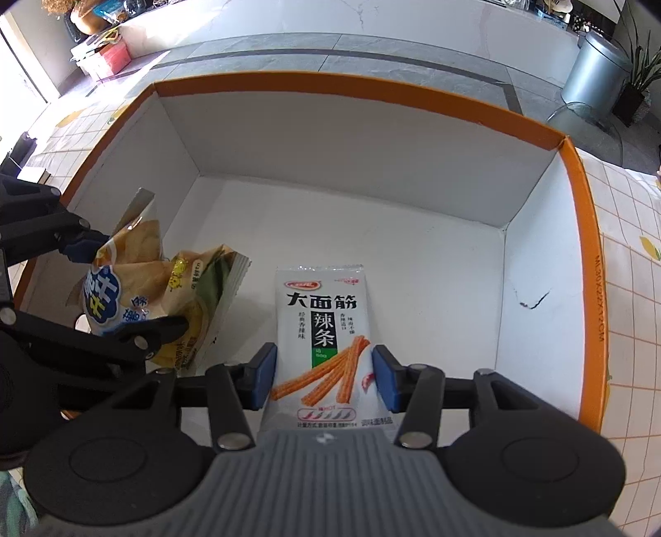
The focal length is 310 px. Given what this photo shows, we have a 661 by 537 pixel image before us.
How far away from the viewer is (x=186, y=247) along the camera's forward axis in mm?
244

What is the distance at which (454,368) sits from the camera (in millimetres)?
193

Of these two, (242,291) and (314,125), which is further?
(242,291)

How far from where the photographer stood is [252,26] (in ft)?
3.757

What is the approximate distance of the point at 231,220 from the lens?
0.821 ft

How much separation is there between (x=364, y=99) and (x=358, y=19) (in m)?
1.394

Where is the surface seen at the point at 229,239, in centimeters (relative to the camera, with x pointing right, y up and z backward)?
(-8.2, 3.1, -24.3)

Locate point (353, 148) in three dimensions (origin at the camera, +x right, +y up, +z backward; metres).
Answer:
(0.017, 0.089, -0.200)

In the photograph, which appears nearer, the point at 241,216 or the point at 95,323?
the point at 95,323

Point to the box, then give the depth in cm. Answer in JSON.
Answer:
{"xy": [578, 215], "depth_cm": 12.4}

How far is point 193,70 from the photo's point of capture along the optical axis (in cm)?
112.3

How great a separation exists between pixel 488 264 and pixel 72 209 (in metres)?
0.298

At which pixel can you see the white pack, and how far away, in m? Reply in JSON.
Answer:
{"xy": [322, 330], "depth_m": 0.136}

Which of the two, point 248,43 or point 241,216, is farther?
point 248,43

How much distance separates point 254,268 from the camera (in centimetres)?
23.1

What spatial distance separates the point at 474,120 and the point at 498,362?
16.0 cm

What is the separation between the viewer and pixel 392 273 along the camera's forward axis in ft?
0.728

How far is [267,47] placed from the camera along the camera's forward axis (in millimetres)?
1127

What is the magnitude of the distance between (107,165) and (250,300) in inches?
5.72
